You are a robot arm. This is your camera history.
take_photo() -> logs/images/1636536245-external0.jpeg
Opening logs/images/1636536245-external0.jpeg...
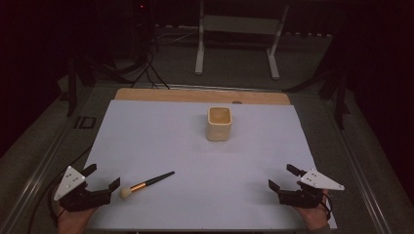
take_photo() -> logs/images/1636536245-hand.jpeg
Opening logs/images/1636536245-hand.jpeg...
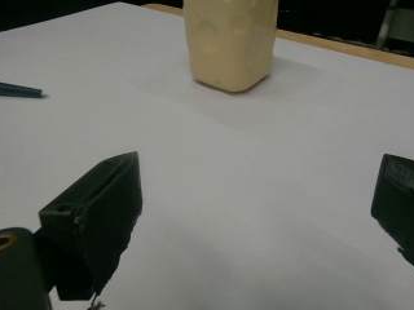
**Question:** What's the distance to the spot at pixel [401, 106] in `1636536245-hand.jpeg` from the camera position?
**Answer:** Approximately 11.4 inches.

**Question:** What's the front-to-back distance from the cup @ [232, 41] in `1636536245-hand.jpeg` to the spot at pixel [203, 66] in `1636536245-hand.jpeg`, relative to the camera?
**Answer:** My estimate is 1.7 inches.

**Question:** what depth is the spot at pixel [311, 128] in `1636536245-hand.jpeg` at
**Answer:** Roughly 10.6 inches.

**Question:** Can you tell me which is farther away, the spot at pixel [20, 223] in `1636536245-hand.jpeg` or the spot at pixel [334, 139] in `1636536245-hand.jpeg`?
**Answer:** The spot at pixel [334, 139] in `1636536245-hand.jpeg`, by depth.

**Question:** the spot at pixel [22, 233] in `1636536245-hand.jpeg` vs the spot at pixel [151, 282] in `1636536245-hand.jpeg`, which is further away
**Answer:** Probably the spot at pixel [151, 282] in `1636536245-hand.jpeg`.

